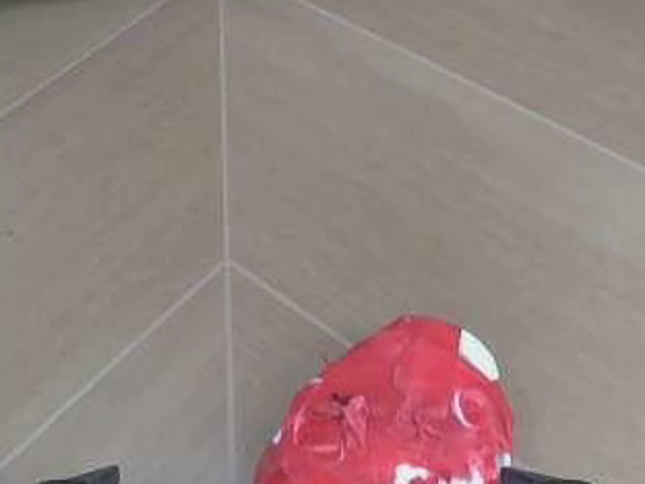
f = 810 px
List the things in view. Red-and-white wad, tiled surface, dark gripper tips
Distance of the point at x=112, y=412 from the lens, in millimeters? Around 276 mm.
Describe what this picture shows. A crumpled red-and-white object sits on a grayish-brown tiled surface, with dark gripper tips just visible at the bottom edge.
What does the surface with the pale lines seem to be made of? It looks like tiles with a faint wood-like grain and pale grout between them.
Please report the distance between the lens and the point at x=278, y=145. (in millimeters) Around 354 mm.
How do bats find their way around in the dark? Many bats make high-pitched sounds and listen for the echoes.
